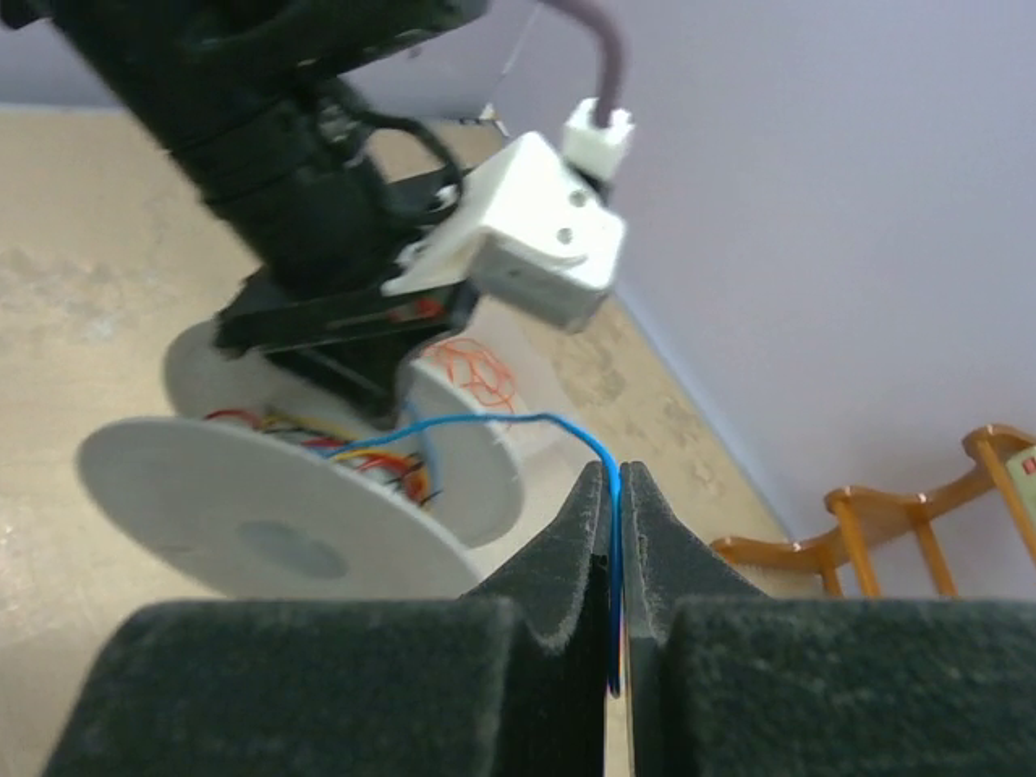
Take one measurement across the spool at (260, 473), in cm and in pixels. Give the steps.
Actual size: about 14.4 cm
Edges: (117, 422), (466, 548)
Size in the image = sqrt((466 - 117)^2 + (548 - 422)^2) = 371 px
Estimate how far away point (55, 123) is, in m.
0.61
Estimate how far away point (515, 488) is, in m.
0.36
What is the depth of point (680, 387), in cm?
90.7
